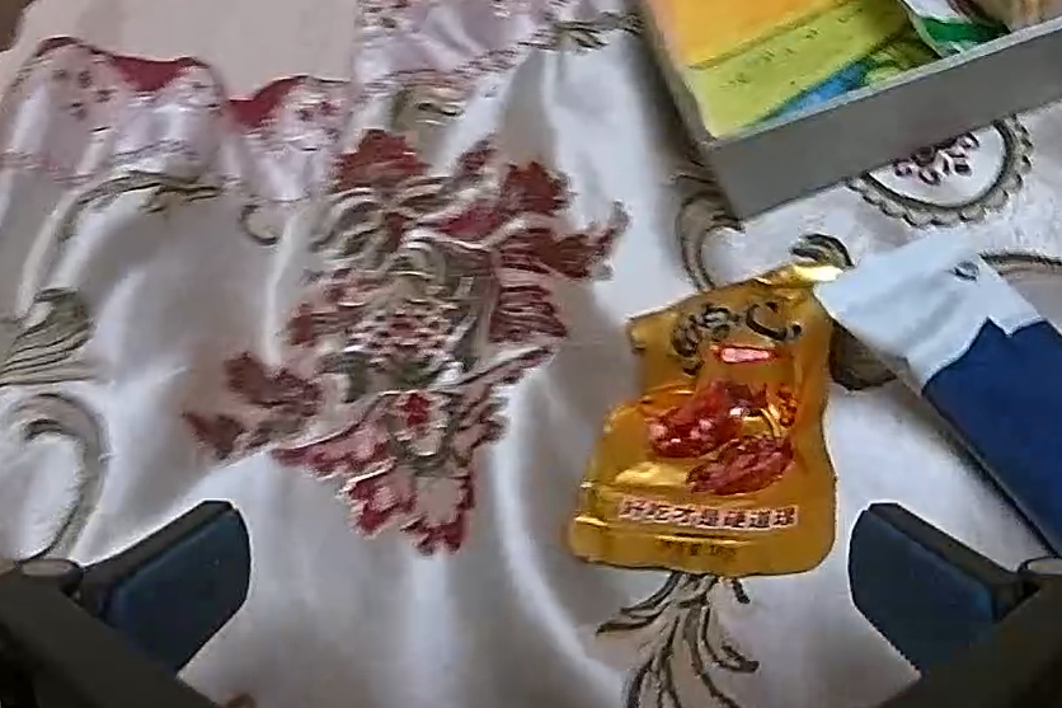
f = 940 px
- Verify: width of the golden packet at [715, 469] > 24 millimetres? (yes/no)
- Yes
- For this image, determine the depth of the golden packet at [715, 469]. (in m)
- Approximately 0.226 metres
